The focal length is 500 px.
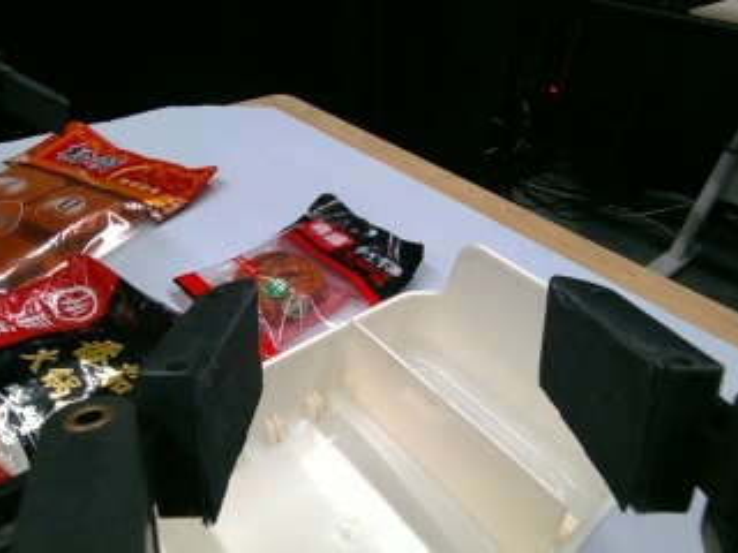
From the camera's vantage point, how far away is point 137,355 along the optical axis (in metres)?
0.284

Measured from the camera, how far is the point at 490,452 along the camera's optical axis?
0.206m

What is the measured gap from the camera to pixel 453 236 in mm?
434

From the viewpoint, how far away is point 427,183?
0.530 metres

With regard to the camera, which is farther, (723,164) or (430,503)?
(723,164)

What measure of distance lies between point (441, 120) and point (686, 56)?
0.825 metres

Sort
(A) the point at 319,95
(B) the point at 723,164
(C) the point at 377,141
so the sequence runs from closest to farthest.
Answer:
(C) the point at 377,141 < (B) the point at 723,164 < (A) the point at 319,95

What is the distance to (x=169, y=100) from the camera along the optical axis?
4.160ft

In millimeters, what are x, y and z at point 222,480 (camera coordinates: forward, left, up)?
(74, 22, -30)

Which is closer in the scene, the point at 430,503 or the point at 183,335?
the point at 183,335

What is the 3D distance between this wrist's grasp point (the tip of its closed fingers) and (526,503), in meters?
0.131

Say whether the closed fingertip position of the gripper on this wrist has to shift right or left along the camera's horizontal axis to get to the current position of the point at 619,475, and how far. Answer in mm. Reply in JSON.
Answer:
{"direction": "right", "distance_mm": 31}

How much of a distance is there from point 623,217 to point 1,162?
1842 millimetres

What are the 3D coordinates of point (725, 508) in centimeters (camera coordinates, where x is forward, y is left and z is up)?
(6.4, -4.5, -3.0)

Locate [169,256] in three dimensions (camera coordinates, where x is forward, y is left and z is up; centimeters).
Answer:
(38.2, 15.3, 1.5)

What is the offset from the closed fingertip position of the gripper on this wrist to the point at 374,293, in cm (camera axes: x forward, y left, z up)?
(24.0, 0.3, -0.6)

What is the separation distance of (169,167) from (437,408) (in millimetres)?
378

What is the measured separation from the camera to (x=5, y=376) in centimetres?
24.8

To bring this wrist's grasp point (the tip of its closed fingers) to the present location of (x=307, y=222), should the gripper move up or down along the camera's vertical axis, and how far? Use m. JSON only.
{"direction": "up", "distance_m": 0.051}

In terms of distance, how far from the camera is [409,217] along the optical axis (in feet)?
1.487

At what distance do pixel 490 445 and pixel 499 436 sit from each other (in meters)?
0.080

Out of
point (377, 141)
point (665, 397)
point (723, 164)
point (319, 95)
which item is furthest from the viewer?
point (319, 95)

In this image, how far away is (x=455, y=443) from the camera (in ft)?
0.733

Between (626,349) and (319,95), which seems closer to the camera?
(626,349)

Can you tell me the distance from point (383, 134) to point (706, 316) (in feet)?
4.578

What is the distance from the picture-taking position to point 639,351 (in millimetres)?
70

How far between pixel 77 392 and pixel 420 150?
5.127ft
